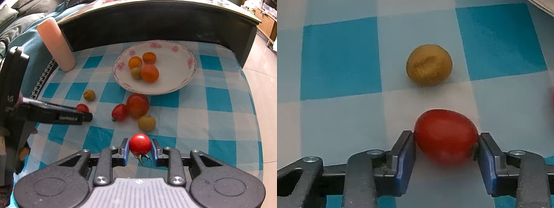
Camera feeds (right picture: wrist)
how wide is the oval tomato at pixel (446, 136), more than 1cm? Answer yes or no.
Yes
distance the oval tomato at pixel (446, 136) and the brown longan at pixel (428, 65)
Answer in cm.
4.7cm
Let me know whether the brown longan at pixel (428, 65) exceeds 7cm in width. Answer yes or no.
No
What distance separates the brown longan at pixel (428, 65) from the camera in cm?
17.0cm
